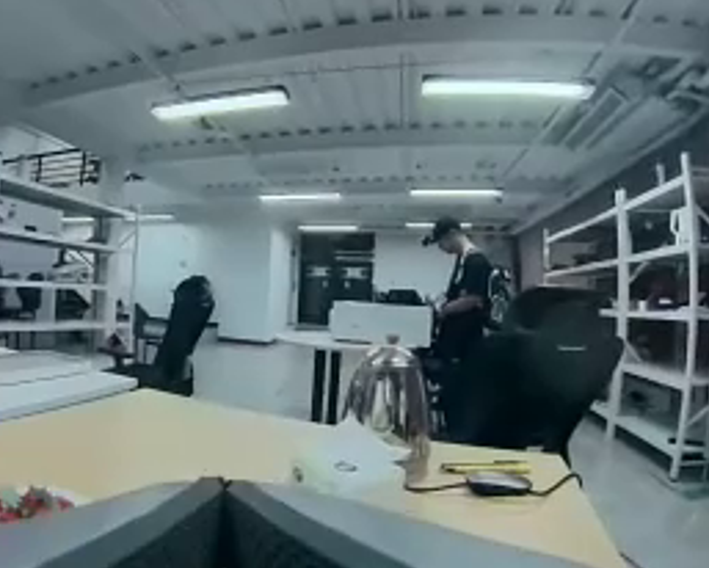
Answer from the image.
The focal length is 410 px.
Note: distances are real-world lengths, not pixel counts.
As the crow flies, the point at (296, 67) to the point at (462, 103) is 162 cm.
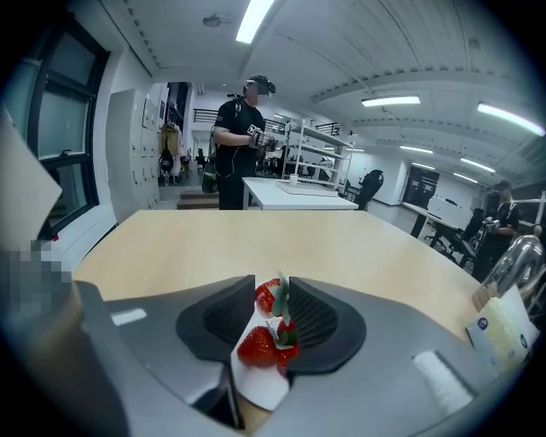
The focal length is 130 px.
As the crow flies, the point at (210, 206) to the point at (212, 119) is 631 cm.
